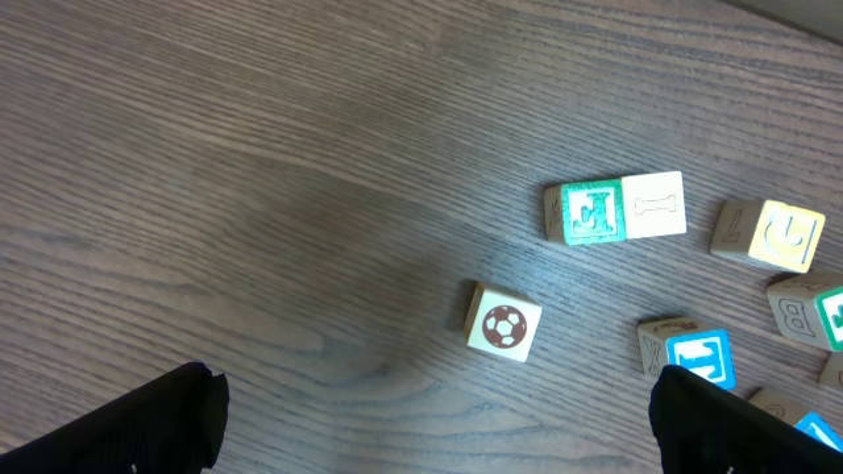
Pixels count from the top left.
Query: Tell me whether the ball-marked cube seen at (502, 321) sits left of the fingers.
Result: No
Query: What distance along the pointing axis separates the jaws from the ball-marked cube seen at (502, 321)?
Result: 10.1 centimetres
